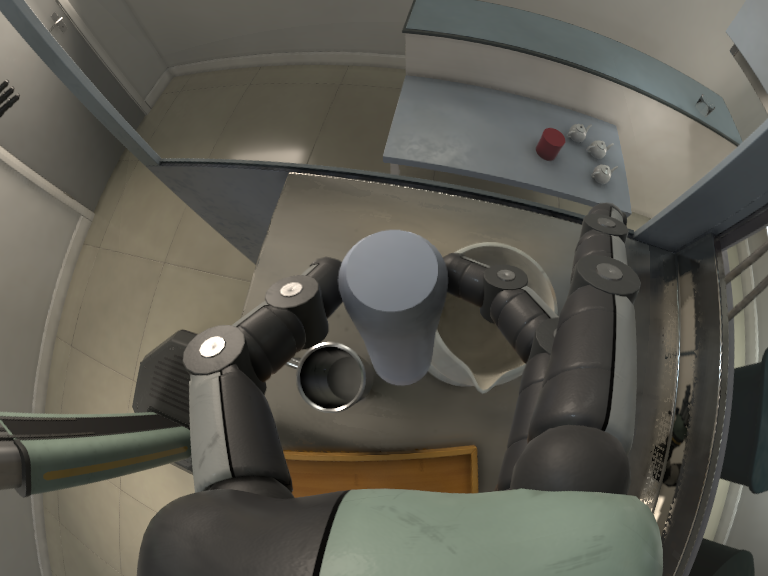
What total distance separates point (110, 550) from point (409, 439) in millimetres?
2081

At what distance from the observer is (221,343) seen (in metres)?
0.09

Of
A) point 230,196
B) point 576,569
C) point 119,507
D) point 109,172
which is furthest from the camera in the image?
point 109,172

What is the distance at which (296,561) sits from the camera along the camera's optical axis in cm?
2.5

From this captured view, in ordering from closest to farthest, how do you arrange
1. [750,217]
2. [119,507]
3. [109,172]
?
[750,217] < [119,507] < [109,172]

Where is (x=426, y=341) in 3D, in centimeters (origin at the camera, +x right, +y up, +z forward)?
(1.9, -2.4, 14.8)

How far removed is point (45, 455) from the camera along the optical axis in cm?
37.4

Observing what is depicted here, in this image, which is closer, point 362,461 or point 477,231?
point 362,461

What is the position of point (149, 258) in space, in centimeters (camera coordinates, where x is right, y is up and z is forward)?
(-120.0, 15.1, 144.6)

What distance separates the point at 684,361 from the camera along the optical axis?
38.2 cm

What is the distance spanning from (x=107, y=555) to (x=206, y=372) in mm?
2299

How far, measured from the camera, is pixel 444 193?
0.49m

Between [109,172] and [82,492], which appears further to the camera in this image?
[109,172]

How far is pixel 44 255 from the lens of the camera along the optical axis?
1.23m

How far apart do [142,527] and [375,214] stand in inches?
72.71

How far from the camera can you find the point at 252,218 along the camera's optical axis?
751 millimetres

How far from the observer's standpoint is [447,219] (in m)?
0.48

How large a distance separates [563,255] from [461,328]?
21.1 cm

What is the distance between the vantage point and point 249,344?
94 millimetres

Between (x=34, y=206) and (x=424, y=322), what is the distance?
7.202ft

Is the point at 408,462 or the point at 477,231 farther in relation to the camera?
the point at 477,231

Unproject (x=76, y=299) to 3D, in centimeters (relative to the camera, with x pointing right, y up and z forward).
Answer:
(-181.0, -6.8, 141.6)

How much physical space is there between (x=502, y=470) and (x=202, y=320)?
152.4cm
